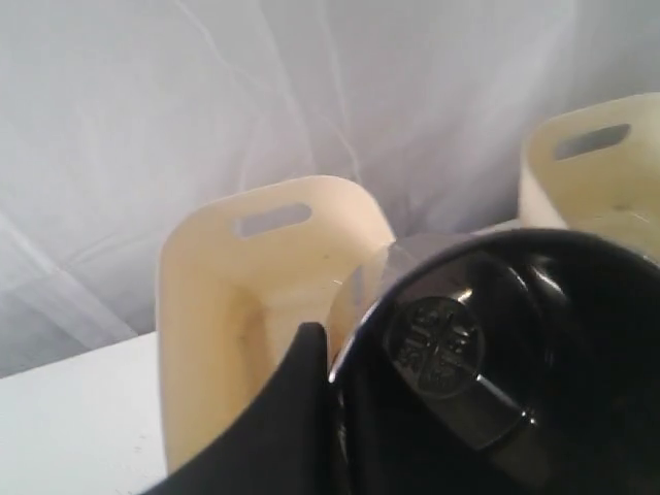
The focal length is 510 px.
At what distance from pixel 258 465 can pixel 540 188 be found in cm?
36.5

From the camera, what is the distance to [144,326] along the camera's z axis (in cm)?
62.8

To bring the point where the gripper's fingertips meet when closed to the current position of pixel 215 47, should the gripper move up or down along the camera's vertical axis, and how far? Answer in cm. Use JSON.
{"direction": "up", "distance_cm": 16.7}

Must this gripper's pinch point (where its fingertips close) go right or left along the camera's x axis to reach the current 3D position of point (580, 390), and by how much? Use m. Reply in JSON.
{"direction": "right", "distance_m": 0.067}

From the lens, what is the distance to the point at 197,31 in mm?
378

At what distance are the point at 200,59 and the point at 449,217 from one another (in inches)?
13.95

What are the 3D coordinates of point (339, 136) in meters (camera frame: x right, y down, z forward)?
(0.011, -0.084, 0.485)

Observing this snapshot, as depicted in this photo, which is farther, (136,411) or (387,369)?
(136,411)

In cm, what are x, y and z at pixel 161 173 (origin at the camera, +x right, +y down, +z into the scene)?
(-15.2, -4.6, 46.6)

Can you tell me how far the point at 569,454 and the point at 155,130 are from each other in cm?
38.9

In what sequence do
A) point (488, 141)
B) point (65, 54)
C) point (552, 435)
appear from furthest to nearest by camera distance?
point (488, 141)
point (65, 54)
point (552, 435)

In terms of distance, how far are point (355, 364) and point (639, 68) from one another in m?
0.559

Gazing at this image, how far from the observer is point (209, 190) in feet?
1.610

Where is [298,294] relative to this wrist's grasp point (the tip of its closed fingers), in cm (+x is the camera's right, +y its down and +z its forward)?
(-3.2, 3.9, 39.3)

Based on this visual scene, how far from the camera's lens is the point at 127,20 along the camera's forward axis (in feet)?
1.189

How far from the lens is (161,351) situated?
1.154 ft

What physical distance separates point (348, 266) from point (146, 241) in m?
0.208

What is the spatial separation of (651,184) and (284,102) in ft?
1.156

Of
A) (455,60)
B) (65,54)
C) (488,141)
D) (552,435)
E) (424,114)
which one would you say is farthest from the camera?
(488,141)

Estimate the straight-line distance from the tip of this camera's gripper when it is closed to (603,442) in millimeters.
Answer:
74

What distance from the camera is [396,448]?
0.228 feet

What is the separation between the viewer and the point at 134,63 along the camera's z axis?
386 millimetres

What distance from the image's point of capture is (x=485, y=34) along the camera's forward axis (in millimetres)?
447

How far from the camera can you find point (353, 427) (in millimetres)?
77

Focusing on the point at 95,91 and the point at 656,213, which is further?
the point at 656,213

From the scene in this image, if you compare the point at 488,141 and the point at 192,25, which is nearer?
the point at 192,25

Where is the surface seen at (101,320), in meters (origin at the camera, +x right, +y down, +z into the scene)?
(-0.266, 0.112, 0.601)
